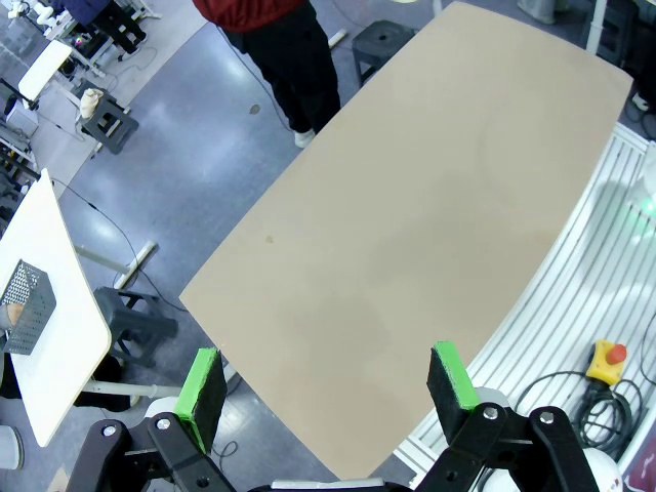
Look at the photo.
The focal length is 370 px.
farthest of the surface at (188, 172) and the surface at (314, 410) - The surface at (188, 172).
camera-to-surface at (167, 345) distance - 6.3 feet.
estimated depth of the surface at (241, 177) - 7.0 feet.
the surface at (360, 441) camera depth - 2.1 feet.
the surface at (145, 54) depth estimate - 10.8 feet.
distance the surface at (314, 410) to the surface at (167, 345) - 5.0 feet.
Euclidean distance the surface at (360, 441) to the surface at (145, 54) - 13.7 feet.
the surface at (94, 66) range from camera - 11.1 feet.
